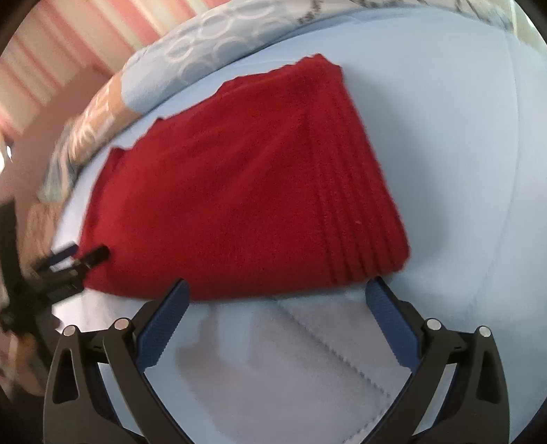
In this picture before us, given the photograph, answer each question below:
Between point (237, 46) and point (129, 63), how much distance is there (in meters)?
0.402

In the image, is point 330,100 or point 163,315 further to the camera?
point 330,100

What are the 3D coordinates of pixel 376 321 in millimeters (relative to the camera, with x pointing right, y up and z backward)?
(52, -50, -91)

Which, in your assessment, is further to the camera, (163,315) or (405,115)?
(405,115)

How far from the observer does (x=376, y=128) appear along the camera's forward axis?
145mm

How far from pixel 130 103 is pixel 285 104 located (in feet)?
1.845

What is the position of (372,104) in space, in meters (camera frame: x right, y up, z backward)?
(0.089, 0.106, -0.158)

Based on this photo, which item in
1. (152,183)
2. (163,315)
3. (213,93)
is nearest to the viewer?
(163,315)

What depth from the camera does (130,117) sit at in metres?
0.491

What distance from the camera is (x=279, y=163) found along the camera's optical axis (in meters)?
0.129

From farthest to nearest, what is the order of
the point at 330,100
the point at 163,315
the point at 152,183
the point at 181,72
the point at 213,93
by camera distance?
the point at 181,72 > the point at 213,93 > the point at 152,183 > the point at 330,100 > the point at 163,315

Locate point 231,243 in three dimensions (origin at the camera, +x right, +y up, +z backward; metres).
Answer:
(-0.025, -0.013, -0.126)

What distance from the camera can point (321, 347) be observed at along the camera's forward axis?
9.7 centimetres

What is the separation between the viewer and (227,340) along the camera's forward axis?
0.397 ft

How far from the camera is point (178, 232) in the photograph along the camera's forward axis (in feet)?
0.485

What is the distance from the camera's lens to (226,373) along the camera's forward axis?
0.110 meters

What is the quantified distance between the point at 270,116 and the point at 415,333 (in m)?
0.164

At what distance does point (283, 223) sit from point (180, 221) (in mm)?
83

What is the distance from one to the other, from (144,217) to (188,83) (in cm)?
42.9

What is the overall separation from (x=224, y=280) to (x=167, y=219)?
0.073 meters

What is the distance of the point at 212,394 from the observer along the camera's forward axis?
0.343 ft

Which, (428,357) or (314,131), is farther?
(314,131)

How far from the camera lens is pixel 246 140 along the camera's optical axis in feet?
0.496
